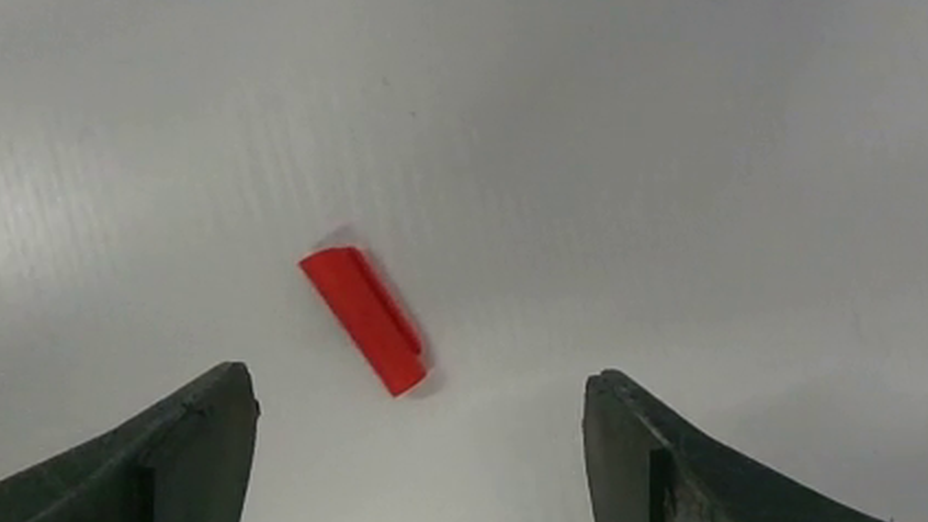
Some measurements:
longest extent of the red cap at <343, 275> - 4.0 cm
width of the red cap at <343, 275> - 1.4 cm
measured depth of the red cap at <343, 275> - 21.6 cm
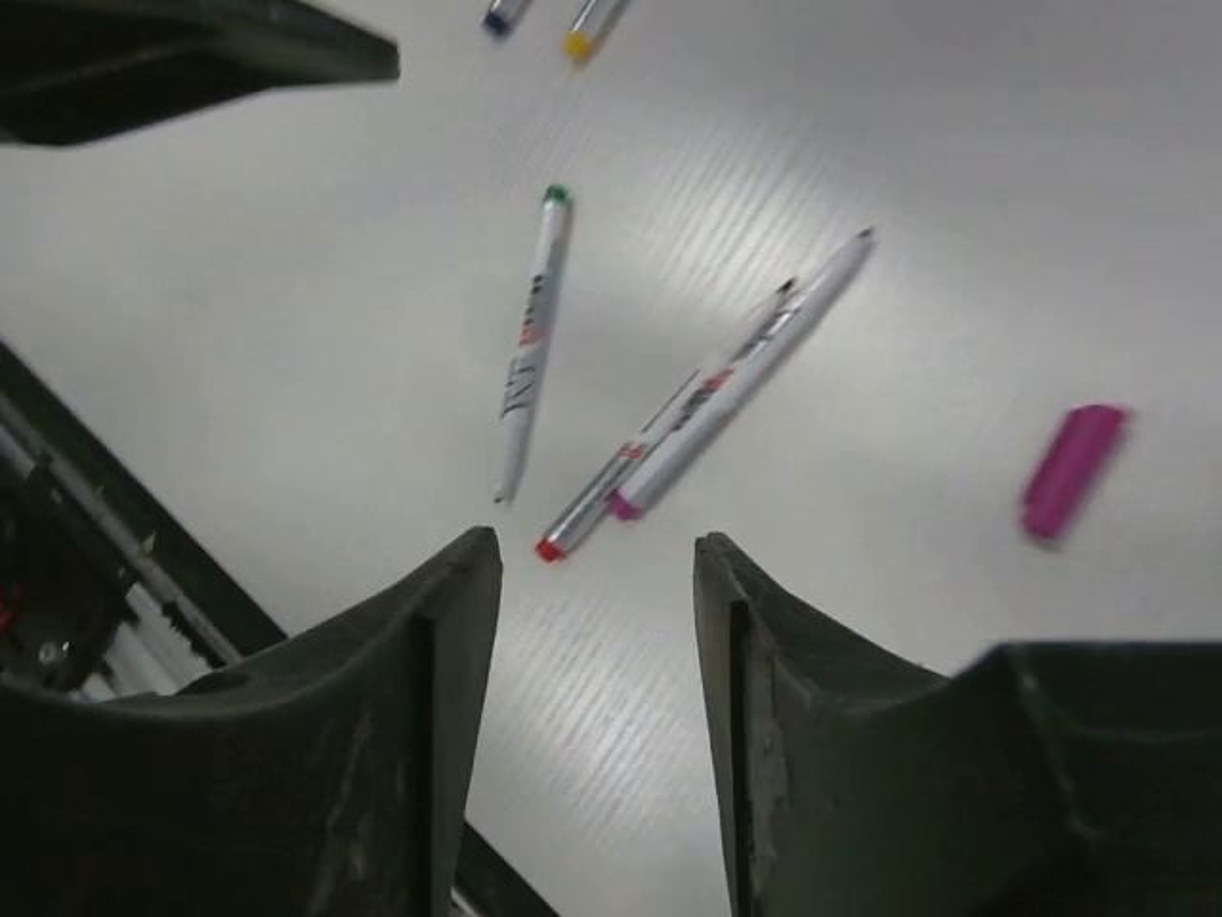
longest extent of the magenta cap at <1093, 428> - 4.3 cm
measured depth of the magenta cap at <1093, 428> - 21.5 cm
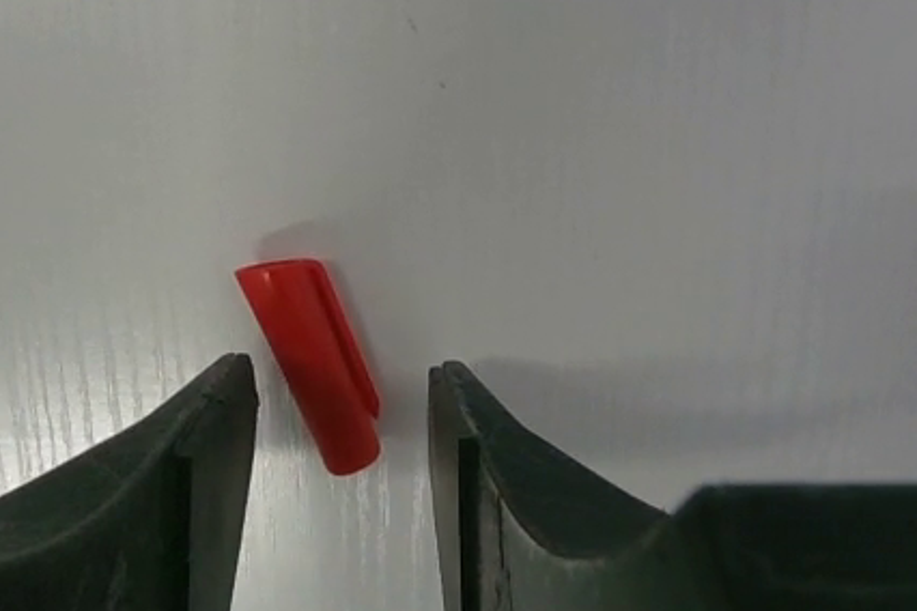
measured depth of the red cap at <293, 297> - 14.7 cm
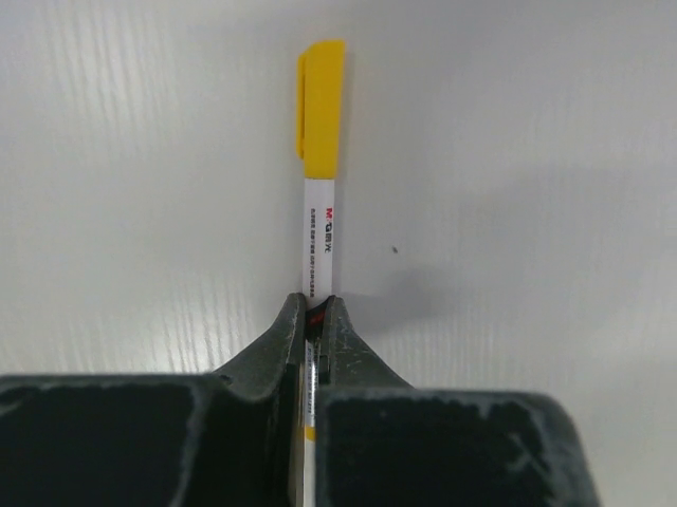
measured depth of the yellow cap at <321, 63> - 12.6 cm
